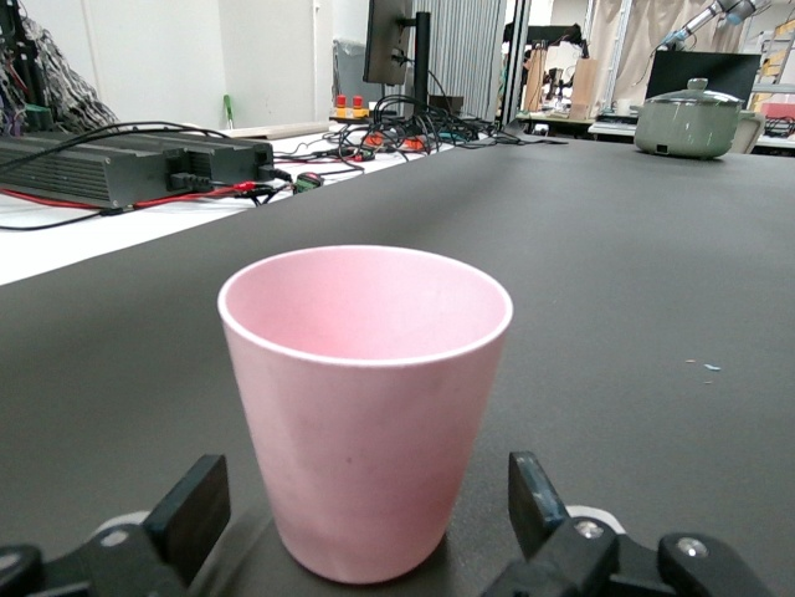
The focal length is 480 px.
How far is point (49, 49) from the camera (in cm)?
131.8
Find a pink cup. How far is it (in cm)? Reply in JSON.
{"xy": [365, 348], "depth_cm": 16.6}
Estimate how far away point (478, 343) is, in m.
0.10
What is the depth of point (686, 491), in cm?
17.8
